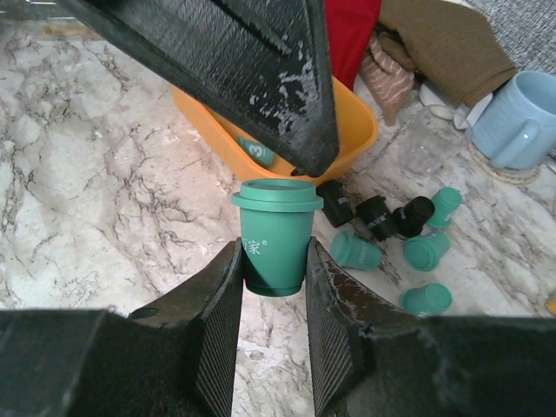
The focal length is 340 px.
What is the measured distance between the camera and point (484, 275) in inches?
14.19

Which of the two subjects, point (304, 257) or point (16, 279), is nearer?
point (304, 257)

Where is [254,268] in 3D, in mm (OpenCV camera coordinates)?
(-10, 23, 132)

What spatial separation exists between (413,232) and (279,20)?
31.7cm

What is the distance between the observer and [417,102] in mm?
503

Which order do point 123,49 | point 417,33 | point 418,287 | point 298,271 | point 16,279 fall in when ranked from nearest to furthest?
point 123,49 → point 298,271 → point 16,279 → point 418,287 → point 417,33

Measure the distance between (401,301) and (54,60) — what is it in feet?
1.659

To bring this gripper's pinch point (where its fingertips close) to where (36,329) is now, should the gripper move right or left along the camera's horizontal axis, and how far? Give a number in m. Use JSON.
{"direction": "left", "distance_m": 0.018}

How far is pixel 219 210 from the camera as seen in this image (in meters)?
0.352

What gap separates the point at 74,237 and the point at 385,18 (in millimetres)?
450

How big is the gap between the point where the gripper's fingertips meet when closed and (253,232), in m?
0.023

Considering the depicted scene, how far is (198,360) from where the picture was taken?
0.062 metres

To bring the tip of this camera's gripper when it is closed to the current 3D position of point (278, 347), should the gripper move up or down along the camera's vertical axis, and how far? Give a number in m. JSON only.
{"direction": "down", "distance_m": 0.099}

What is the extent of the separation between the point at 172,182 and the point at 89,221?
8.7 cm

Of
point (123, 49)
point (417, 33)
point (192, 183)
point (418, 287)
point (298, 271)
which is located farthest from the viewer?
point (417, 33)

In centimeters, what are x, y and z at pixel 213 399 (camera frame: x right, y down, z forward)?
(-1.5, 4.3, 7.8)

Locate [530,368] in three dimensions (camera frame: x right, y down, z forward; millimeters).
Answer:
(22, 14, 30)

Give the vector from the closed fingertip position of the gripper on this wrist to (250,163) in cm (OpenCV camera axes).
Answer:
(-2.1, -6.0, 15.8)

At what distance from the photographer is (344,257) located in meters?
0.315

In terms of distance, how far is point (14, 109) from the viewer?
0.380m

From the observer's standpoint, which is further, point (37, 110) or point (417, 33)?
point (417, 33)

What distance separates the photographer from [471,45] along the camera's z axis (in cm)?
43.5

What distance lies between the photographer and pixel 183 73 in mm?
86

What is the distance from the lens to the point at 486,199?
422 mm

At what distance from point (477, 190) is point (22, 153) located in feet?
1.721

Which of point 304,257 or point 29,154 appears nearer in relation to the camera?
point 304,257

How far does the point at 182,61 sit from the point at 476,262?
38.1cm
